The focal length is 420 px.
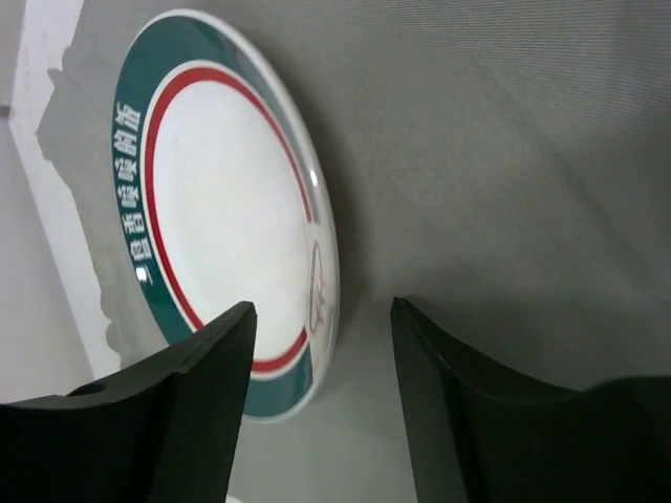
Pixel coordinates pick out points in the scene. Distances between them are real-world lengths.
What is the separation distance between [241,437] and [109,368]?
0.338 metres

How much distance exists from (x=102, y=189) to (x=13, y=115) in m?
0.379

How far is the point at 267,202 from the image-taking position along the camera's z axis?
7.58 inches

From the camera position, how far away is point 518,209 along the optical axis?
4.76 inches

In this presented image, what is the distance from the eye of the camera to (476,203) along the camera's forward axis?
0.425ft

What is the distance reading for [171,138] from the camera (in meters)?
0.238

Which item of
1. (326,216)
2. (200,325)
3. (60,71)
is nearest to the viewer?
(326,216)

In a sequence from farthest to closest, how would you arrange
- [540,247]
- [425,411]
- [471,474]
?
[540,247], [425,411], [471,474]

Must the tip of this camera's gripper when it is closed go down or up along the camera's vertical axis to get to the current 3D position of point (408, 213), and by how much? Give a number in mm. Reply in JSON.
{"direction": "up", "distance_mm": 34}

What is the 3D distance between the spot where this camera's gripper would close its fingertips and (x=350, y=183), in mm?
50

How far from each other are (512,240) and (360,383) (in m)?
0.100

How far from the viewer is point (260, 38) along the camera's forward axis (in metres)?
0.176

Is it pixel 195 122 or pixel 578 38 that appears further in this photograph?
pixel 195 122

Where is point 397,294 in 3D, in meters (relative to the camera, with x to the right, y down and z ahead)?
(0.023, 0.016, 0.162)

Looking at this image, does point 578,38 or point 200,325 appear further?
point 200,325

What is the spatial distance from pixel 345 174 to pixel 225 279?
0.363 feet

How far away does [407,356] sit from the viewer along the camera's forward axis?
11.8 centimetres

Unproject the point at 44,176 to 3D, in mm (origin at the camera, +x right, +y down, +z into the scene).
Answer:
(-393, -105, 549)

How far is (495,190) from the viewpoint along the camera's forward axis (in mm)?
124

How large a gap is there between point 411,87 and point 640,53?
6.2cm

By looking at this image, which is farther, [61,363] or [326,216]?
[61,363]

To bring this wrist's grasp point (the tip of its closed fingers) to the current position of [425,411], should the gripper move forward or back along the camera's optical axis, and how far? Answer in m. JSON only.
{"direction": "back", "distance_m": 0.055}

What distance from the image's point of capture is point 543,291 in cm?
12.2

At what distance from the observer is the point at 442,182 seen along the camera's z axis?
0.446 feet

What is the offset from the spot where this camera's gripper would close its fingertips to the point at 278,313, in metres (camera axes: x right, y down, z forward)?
(-0.025, 0.011, 0.060)

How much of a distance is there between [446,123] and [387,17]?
0.131ft

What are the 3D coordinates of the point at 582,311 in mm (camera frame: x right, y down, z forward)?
(69, 16, 116)
